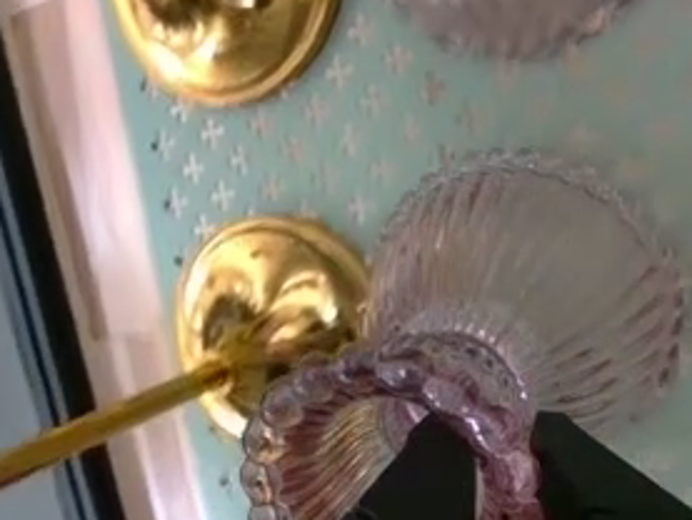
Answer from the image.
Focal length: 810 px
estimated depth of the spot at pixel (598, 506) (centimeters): 7
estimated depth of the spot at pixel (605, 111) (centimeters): 19
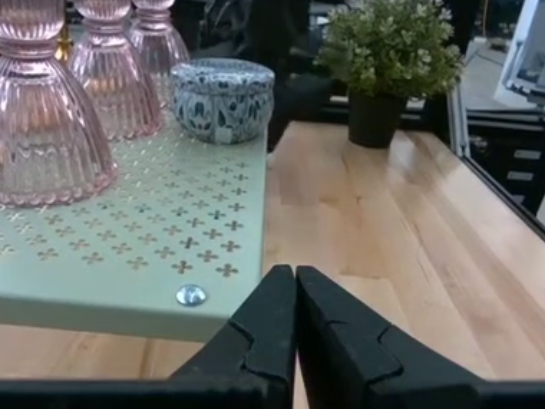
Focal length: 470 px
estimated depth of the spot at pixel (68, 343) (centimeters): 30
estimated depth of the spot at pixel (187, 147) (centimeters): 27
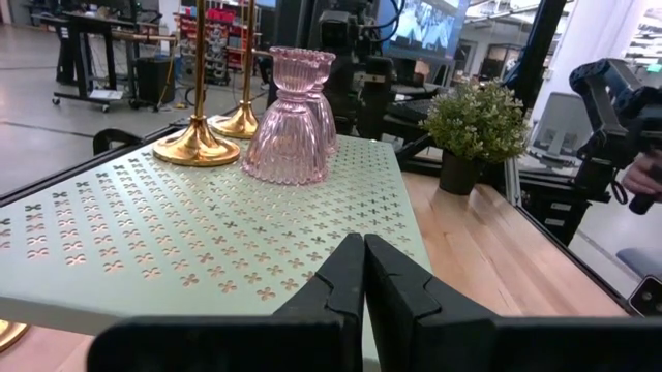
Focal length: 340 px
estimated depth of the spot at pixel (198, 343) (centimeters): 4
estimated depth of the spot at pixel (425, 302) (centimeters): 6
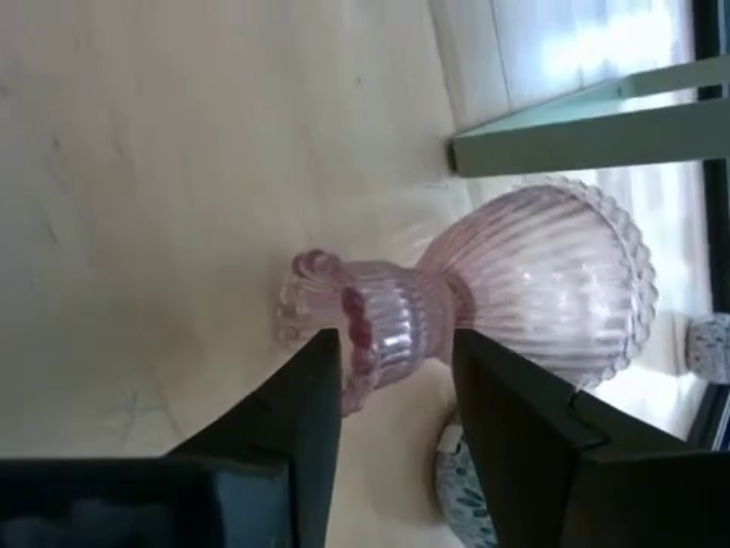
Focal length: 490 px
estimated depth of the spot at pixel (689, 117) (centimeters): 12
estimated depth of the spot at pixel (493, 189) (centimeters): 20
